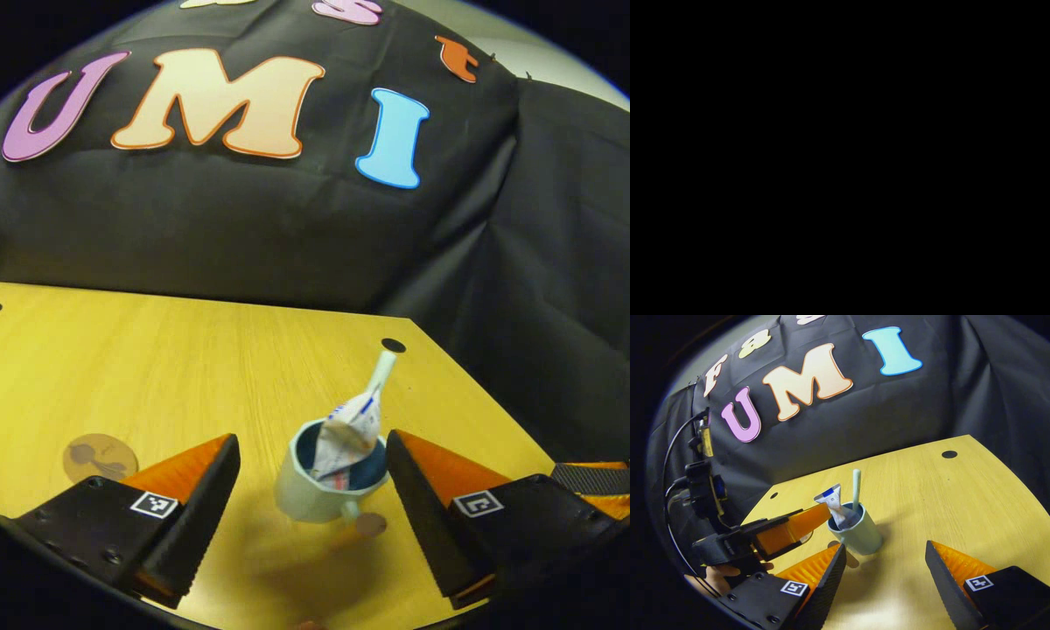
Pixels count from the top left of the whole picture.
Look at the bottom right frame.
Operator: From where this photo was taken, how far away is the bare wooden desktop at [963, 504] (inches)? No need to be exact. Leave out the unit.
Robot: 10
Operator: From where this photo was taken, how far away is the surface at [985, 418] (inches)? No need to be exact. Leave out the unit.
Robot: 18
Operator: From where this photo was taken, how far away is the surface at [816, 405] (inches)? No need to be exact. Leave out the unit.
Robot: 25
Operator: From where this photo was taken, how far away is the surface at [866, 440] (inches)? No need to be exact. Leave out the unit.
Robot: 27
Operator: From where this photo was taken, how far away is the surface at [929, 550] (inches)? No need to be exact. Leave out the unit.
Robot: 5
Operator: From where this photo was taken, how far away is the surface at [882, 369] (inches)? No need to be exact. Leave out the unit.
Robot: 20
